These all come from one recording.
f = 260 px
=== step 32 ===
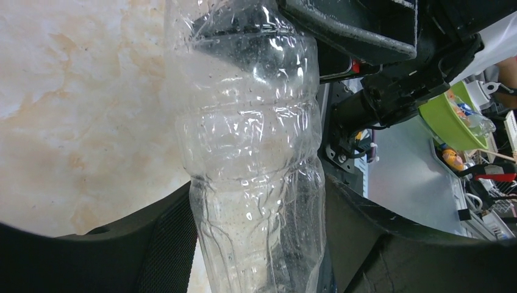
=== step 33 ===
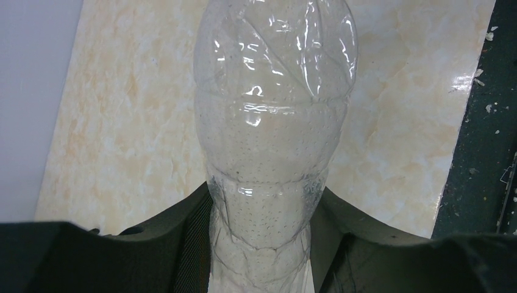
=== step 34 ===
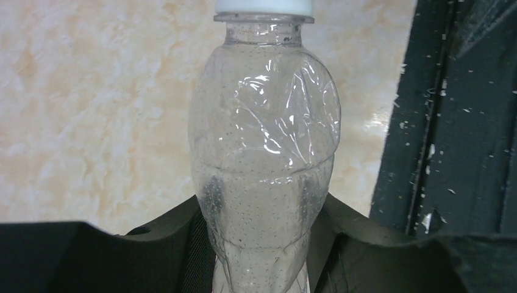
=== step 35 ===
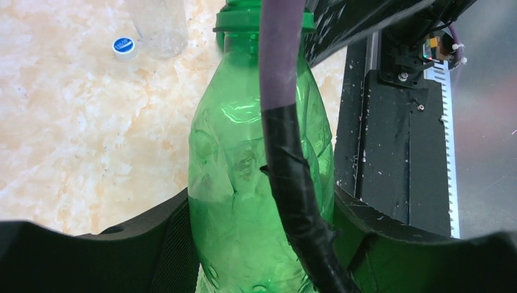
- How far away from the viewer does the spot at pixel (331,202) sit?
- 103 mm
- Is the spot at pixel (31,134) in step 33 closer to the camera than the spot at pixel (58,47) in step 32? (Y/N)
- N
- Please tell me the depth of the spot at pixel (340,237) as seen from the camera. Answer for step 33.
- 88 mm
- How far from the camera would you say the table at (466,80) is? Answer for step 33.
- 208 mm
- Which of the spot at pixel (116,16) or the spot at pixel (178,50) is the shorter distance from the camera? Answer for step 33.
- The spot at pixel (178,50)
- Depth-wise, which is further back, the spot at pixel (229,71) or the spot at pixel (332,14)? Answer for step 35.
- The spot at pixel (332,14)
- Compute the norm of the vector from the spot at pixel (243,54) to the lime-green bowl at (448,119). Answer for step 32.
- 847 mm
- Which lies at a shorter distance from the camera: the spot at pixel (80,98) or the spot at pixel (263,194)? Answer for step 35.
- The spot at pixel (263,194)
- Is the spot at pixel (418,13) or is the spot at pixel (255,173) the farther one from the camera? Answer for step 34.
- The spot at pixel (418,13)
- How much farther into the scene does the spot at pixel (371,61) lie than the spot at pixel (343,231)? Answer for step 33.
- 162 mm
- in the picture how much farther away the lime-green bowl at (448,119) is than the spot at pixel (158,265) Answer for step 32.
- 663 mm
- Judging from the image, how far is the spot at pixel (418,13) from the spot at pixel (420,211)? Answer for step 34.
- 206 mm
